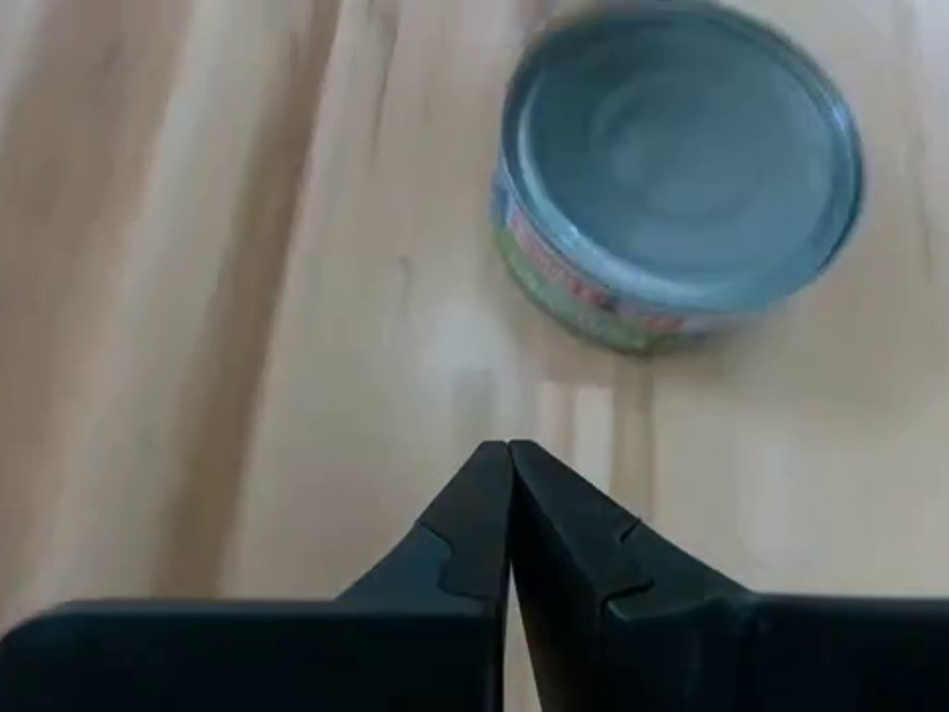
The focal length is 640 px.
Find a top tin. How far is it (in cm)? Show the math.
Position in the image: (681, 159)
Edge pixels: (503, 157), (861, 157)
Size in the image = 861 − 503 = 358 px
Actual size ≈ 8.3 cm
Depth = focal length × actual size ÷ size in the image = 640 × 8.3 ÷ 358 = 14.8 cm
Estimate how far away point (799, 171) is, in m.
0.145
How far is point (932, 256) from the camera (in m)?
0.181
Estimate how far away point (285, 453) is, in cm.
15.6
